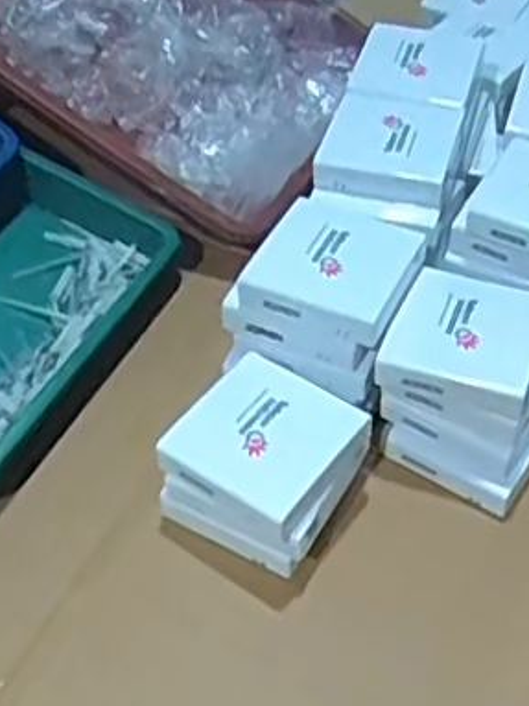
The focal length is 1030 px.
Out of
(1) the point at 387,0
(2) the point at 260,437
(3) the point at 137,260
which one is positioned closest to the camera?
(2) the point at 260,437

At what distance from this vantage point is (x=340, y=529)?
598mm

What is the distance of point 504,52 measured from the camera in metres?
0.789

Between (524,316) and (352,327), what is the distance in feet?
0.351

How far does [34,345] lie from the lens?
2.233 feet

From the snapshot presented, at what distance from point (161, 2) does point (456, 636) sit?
0.523 meters

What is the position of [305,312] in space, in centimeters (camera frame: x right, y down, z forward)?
(2.3, -2.3, 57.9)

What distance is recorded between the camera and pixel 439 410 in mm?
590

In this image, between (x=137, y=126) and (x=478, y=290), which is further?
(x=137, y=126)

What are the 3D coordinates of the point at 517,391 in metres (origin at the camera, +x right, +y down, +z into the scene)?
(0.139, 0.022, 0.559)

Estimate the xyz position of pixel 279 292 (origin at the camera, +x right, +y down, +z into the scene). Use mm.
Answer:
(9, -34, 582)

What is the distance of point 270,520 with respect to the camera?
0.544 meters

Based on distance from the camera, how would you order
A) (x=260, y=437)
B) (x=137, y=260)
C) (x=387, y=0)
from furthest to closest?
(x=387, y=0), (x=137, y=260), (x=260, y=437)

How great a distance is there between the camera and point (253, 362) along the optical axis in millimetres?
610

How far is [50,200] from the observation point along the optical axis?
73.5 centimetres

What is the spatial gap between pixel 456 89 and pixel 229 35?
8.11 inches

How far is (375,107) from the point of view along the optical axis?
687 mm

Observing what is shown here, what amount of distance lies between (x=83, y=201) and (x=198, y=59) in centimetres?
15.0

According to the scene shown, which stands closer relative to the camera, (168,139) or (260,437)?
(260,437)

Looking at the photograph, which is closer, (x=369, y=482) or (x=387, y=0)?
(x=369, y=482)

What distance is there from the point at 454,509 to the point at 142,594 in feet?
0.605

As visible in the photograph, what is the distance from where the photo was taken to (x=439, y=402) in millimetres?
580

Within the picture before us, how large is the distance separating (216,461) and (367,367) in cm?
10.5
